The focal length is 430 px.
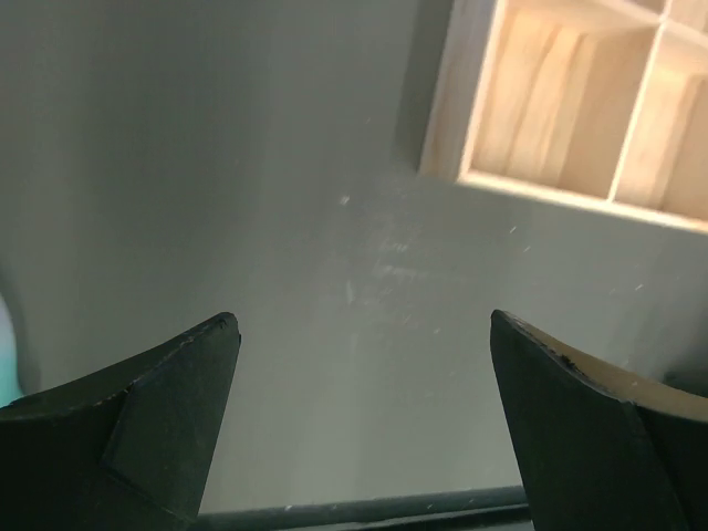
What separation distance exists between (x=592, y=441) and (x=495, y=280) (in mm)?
249

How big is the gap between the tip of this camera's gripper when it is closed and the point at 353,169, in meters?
0.143

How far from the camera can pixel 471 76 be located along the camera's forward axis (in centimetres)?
23.5

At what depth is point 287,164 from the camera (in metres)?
0.255

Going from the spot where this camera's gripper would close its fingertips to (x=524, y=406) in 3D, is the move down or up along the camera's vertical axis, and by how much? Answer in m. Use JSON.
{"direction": "down", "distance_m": 0.019}

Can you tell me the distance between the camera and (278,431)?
297 millimetres

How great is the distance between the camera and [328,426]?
12.14 inches

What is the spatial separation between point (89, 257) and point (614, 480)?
25.3 cm

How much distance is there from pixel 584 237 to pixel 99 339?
1.137 ft

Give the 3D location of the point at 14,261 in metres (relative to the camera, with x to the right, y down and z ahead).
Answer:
(-0.180, -0.002, 0.223)

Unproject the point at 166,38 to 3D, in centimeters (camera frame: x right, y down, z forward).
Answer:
(-9.9, -11.7, 22.0)

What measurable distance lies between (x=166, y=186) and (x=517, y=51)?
234mm

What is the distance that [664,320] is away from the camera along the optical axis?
0.394 metres

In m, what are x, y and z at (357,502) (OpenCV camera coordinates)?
(-0.001, 0.185, 0.336)

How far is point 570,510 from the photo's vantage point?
9.1 centimetres

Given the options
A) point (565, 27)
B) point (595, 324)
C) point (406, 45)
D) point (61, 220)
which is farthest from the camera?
point (595, 324)

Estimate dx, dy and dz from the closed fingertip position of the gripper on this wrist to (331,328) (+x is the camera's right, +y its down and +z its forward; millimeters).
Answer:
(-20, 22, 141)

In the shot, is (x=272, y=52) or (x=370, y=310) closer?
(x=272, y=52)

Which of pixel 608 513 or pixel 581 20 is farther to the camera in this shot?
pixel 581 20

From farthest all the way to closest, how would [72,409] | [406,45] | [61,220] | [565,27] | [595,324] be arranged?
1. [595,324]
2. [565,27]
3. [406,45]
4. [61,220]
5. [72,409]

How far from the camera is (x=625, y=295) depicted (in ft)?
1.214

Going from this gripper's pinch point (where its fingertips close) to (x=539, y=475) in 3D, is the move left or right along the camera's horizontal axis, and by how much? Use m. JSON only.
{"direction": "right", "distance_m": 0.044}

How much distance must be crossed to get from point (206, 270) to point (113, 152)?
0.261 feet

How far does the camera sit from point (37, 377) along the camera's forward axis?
0.240 metres

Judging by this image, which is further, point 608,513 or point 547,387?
point 547,387

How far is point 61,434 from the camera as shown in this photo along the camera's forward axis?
6.4 centimetres

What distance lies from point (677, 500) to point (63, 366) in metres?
0.282
